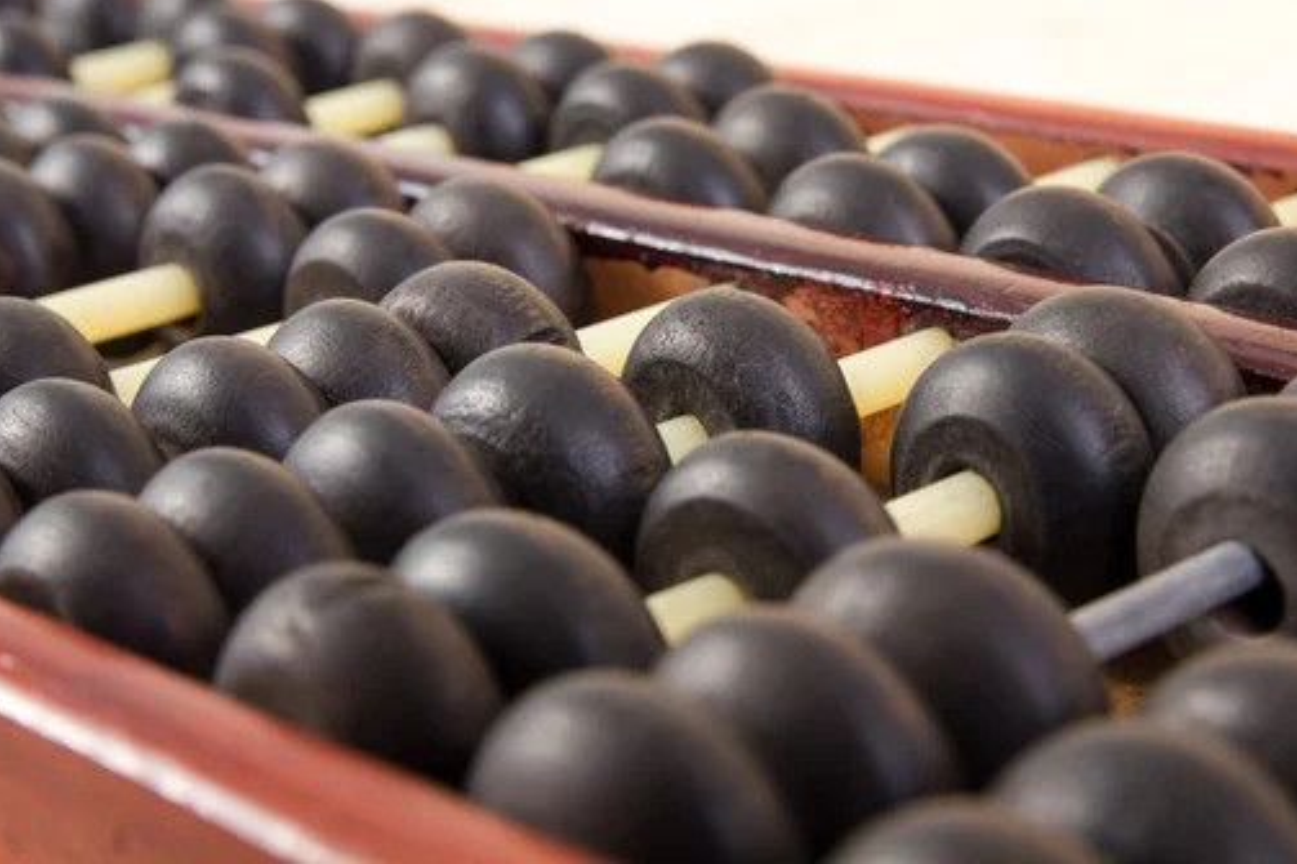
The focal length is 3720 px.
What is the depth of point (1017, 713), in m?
0.21
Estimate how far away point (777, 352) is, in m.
0.26
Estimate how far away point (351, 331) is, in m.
0.27
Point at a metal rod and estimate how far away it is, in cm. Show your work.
Location: (1169, 599)
Edges: (1084, 638), (1257, 558)
Size in pixels = sqrt((1257 - 1084)**2 + (638 - 558)**2) = 191 px
Physical size ~ 1.2 cm
Depth = focal length * physical size / size in pixels = 3720 * 1.2 / 191 = 23.4 cm
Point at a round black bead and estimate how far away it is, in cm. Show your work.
Location: (965, 656)
Edges: (834, 558), (1097, 715)
Size in pixels = sqrt((1097 - 834)**2 + (715 - 558)**2) = 306 px
Physical size ~ 1.7 cm
Depth = focal length * physical size / size in pixels = 3720 * 1.7 / 306 = 20.7 cm
